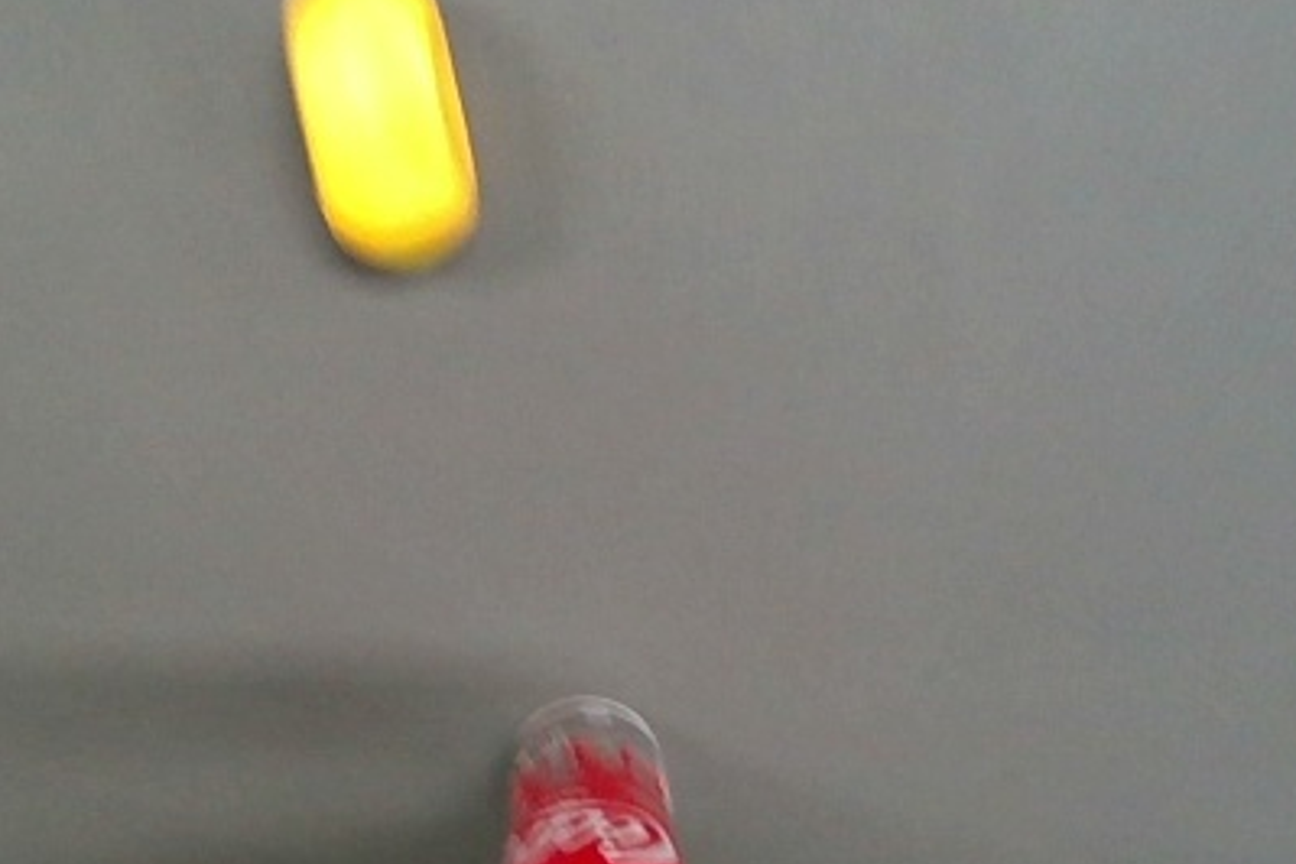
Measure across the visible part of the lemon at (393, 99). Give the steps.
Real span ≈ 4.4 cm
Endpoints: (295, 122), (460, 85)
Apparent span = √((460 − 295)² + (122 − 85)²) = 169 px
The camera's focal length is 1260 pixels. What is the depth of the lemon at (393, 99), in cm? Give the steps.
Distance = focal length × real span ÷ apparent span = 1260 × 4.4 ÷ 169 = 32.8 cm
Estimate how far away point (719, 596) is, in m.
0.41
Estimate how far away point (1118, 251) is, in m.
0.37
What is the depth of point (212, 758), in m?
0.42
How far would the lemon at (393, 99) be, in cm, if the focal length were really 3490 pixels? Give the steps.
Distance = focal length × real span ÷ apparent span = 3490 × 4.4 ÷ 169 = 90.9 cm
